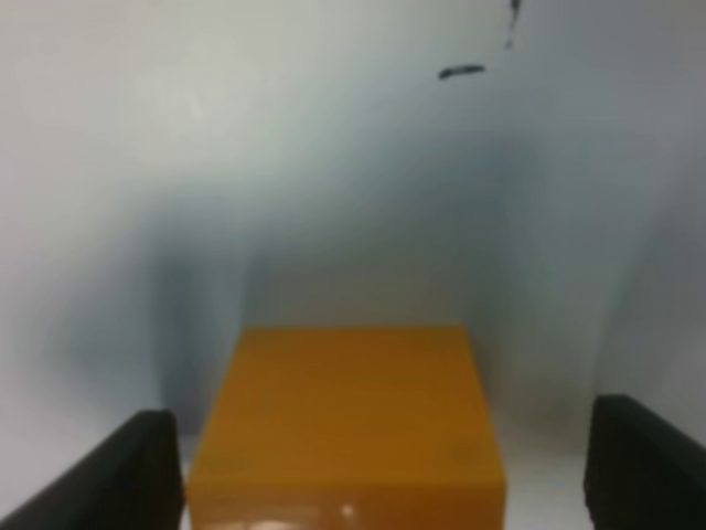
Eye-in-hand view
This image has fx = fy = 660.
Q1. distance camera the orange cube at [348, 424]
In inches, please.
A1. 4 in

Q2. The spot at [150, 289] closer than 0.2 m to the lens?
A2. yes

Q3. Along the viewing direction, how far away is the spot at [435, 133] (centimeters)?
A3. 10 cm

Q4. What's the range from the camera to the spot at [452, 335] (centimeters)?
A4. 12 cm

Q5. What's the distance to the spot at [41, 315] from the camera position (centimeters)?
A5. 12 cm

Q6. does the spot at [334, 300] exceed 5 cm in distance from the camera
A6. yes

